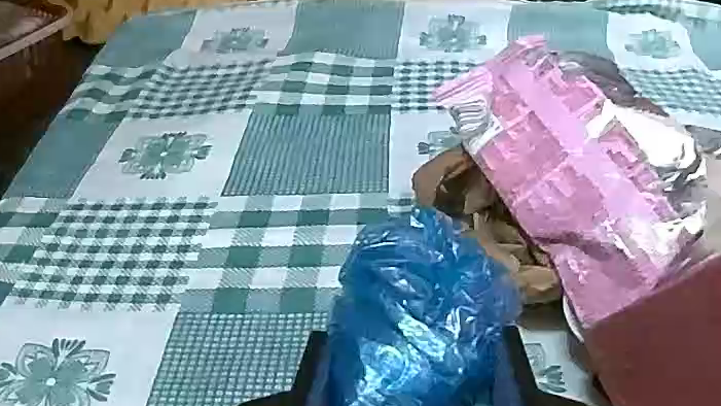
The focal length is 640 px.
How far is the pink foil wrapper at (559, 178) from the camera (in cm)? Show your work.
Actual size ≈ 5.0 cm
Edge pixels: (511, 211), (630, 131)
Size in pixels = sqrt((630 - 511)^2 + (211 - 131)^2) = 143 px
Distance from the camera = focal length * actual size / size in pixels = 640 * 5.0 / 143 = 22.4 cm
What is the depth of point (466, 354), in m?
0.111
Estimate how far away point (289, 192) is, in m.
0.298
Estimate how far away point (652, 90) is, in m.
0.403
